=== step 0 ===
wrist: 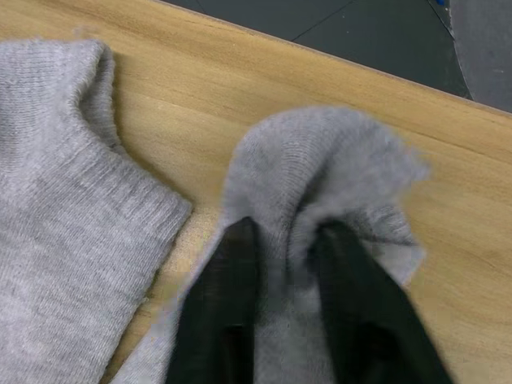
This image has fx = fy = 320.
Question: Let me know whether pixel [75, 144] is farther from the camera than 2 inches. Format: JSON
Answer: {"value": true}

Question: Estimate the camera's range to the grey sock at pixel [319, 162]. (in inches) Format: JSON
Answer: {"value_in": 3.5}

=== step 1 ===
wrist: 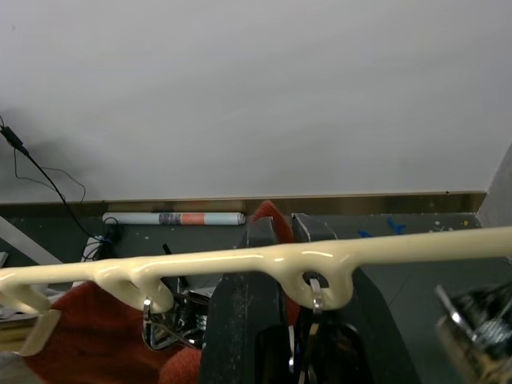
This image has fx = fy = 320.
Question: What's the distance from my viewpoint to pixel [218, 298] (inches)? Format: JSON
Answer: {"value_in": 2.5}

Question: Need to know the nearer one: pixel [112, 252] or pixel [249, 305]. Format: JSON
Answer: {"value": "pixel [249, 305]"}

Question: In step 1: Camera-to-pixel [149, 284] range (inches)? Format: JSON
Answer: {"value_in": 2.7}

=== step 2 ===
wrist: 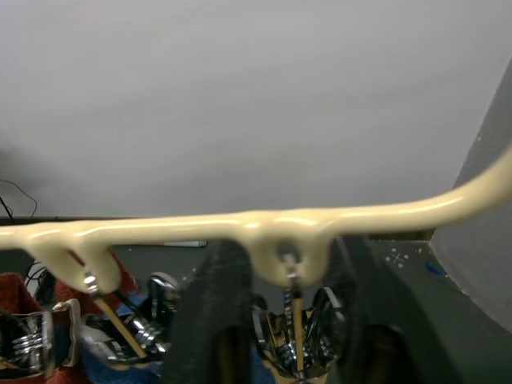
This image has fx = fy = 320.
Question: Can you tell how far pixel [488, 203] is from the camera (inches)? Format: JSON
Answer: {"value_in": 3.1}

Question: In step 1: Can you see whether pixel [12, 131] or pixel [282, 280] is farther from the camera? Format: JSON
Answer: {"value": "pixel [12, 131]"}

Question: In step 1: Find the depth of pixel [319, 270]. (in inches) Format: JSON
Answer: {"value_in": 2.4}

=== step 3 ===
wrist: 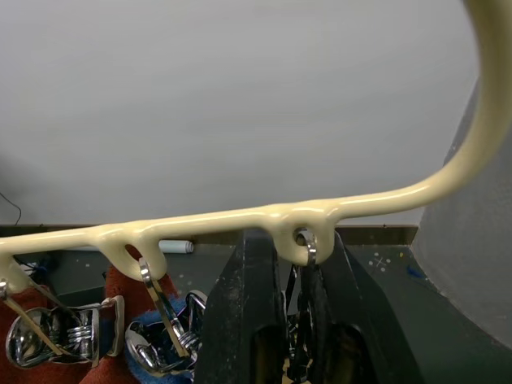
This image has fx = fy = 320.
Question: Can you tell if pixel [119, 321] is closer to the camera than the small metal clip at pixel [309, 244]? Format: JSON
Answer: {"value": false}

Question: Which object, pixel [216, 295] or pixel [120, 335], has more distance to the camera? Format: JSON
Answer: {"value": "pixel [120, 335]"}

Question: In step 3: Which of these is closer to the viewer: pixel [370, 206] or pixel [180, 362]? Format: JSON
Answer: {"value": "pixel [370, 206]"}

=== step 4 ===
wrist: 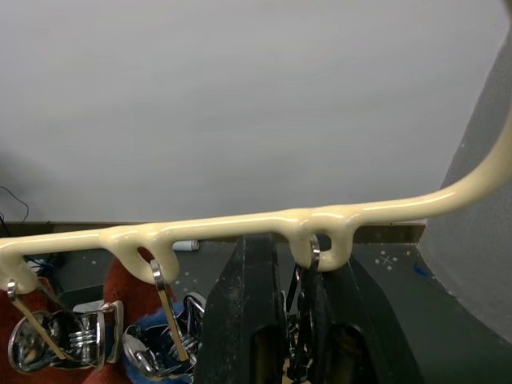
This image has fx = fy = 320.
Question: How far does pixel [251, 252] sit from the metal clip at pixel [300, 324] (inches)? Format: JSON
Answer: {"value_in": 0.9}

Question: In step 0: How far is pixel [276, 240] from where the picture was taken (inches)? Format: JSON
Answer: {"value_in": 3.4}

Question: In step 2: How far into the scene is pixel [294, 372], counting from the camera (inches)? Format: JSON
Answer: {"value_in": 3.9}

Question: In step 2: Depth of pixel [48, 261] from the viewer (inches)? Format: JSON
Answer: {"value_in": 3.4}

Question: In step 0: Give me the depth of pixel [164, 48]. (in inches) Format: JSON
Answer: {"value_in": 4.7}

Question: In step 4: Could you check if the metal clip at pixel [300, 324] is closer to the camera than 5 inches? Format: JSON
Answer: {"value": true}

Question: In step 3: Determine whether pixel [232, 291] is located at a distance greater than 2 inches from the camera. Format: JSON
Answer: {"value": true}

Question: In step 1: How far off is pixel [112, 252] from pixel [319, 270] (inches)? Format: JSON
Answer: {"value_in": 48.2}

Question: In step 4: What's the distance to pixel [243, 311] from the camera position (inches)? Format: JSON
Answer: {"value_in": 2.5}

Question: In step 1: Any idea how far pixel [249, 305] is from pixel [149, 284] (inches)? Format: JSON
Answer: {"value_in": 0.9}

